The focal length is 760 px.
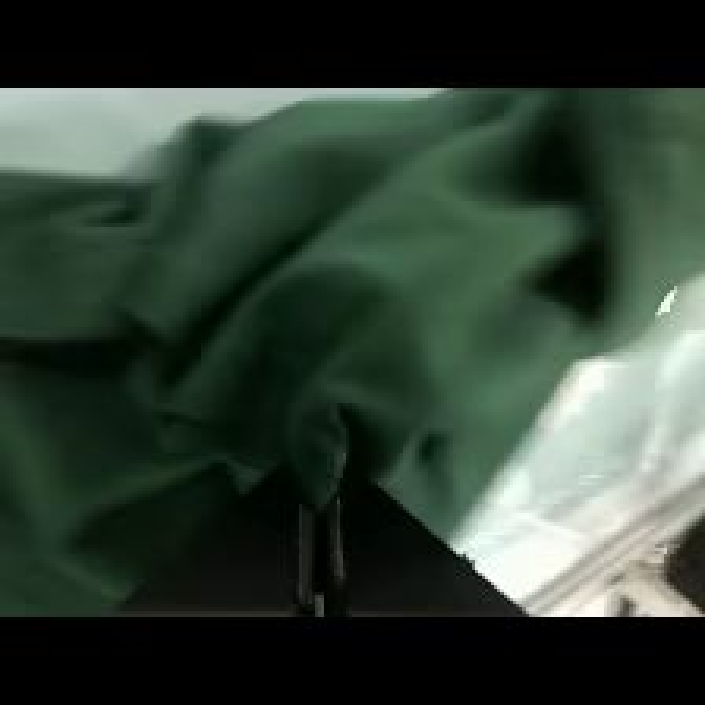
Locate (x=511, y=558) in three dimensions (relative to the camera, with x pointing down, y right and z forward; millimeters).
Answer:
(107, 100, 415)

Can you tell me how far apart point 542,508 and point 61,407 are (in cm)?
31.0

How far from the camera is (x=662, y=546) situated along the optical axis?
561 millimetres

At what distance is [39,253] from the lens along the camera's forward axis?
17.6cm

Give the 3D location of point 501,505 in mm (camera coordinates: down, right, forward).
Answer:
(72, 89, 388)

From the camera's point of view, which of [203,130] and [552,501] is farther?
[552,501]

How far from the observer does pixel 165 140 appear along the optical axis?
199 millimetres

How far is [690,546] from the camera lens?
1.823 feet

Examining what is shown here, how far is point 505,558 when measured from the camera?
410mm

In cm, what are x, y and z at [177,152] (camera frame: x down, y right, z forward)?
(-5.3, -3.8, 19.0)

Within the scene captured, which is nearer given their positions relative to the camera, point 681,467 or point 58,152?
point 58,152

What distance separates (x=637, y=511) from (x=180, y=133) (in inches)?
17.02

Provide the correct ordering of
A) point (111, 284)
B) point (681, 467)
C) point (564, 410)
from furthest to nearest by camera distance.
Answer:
point (681, 467) → point (564, 410) → point (111, 284)

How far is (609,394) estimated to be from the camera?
0.418 metres

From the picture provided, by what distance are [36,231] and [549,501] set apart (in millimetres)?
329

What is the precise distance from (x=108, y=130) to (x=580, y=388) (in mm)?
286

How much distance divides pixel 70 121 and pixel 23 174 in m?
0.018

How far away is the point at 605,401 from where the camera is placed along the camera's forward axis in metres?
0.419

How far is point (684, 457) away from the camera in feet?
1.730

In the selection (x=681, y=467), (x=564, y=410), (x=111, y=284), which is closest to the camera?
(x=111, y=284)

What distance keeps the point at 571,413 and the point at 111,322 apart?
286 millimetres

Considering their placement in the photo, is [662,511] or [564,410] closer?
[564,410]

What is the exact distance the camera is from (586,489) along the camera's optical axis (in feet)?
1.472
